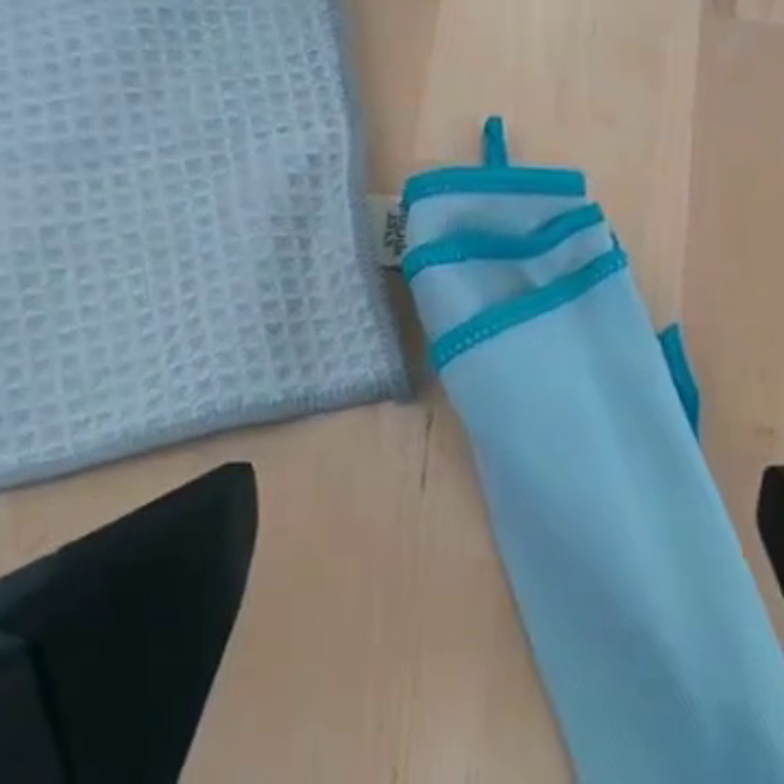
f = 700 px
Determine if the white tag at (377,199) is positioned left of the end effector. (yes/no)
Yes
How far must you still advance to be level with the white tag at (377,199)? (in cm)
13.4 centimeters along the approach axis.
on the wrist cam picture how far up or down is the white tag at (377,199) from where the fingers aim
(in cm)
3.5 centimeters up relative to the gripper axis.
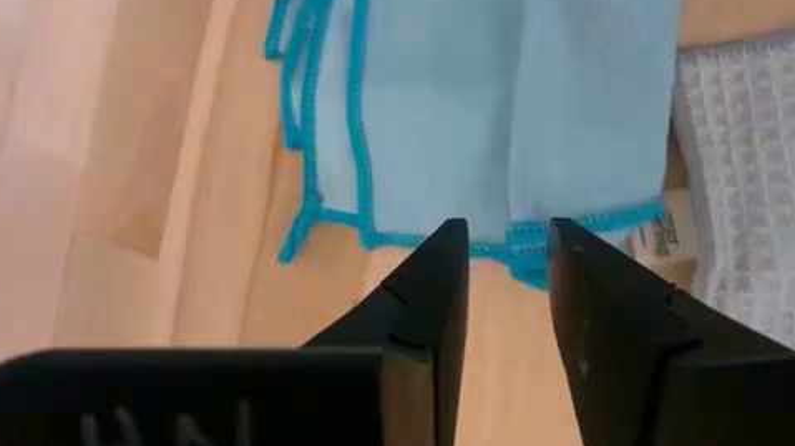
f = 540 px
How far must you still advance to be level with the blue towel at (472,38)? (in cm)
9.8 centimeters along the approach axis.
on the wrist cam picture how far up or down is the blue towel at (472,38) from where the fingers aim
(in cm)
3.0 centimeters up relative to the gripper axis.
